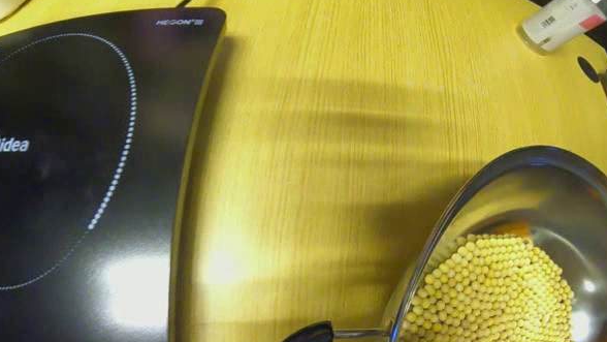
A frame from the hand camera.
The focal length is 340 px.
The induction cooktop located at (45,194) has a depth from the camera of 14.9 centimetres.
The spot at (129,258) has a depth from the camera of 14.6 centimetres.
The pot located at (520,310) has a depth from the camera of 15.9 centimetres.
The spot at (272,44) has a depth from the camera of 24.7 centimetres.
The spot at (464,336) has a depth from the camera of 15.2 centimetres.
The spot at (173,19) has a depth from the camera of 19.5 centimetres.
